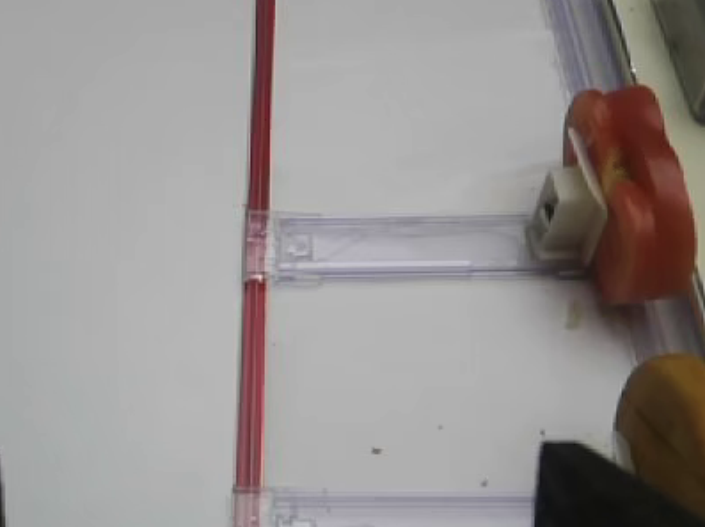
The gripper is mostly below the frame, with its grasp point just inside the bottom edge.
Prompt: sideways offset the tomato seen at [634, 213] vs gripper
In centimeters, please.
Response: 13.6 cm to the right

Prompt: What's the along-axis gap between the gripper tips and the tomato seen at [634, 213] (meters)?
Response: 0.205 m

